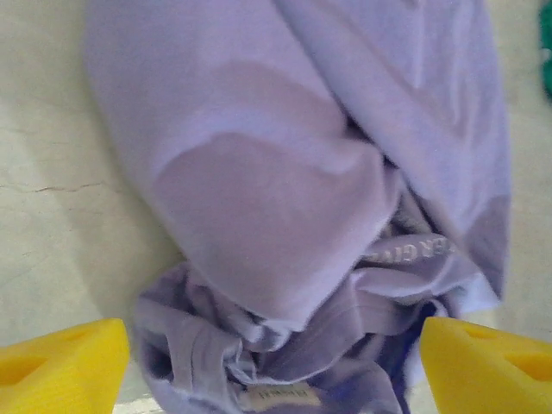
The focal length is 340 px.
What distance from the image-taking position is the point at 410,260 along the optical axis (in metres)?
0.22

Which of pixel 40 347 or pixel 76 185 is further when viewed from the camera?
pixel 76 185

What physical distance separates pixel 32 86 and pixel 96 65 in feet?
0.11

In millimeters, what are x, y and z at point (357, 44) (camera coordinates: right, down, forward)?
(50, -95, 196)

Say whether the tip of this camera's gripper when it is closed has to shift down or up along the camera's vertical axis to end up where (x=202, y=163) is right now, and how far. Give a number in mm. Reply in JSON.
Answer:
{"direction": "up", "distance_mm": 54}

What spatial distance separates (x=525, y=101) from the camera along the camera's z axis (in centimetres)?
40.3

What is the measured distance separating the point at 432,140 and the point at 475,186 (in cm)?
8.4

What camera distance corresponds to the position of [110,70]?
5.70 inches

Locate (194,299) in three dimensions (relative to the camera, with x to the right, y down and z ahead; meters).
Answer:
(-0.036, 0.042, 0.157)

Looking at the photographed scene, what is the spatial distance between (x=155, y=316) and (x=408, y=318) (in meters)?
0.16

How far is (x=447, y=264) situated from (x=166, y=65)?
0.20 m

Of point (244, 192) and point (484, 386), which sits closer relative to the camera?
point (484, 386)

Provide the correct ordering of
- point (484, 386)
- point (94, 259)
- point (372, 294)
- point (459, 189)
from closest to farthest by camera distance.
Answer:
1. point (484, 386)
2. point (94, 259)
3. point (372, 294)
4. point (459, 189)

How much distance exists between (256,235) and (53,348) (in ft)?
0.28

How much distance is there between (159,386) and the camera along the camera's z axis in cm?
15.5

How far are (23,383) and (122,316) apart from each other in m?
0.12

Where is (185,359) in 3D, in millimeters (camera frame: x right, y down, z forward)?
(-37, 65, 144)

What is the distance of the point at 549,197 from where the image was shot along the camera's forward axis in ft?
1.39

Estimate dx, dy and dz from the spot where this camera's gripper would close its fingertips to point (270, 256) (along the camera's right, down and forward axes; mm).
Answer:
(-1, -15, 50)

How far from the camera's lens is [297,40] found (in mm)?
179

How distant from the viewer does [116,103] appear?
14.7cm

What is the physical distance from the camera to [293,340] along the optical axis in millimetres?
186

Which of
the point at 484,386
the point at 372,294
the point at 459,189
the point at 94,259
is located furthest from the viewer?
the point at 459,189

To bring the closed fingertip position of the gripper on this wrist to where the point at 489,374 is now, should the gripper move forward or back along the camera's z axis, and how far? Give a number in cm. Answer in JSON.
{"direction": "back", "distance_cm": 2.7}

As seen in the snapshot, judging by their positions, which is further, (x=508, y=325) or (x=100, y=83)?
(x=508, y=325)

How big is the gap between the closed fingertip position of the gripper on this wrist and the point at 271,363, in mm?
98

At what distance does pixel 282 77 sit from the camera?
16.4cm
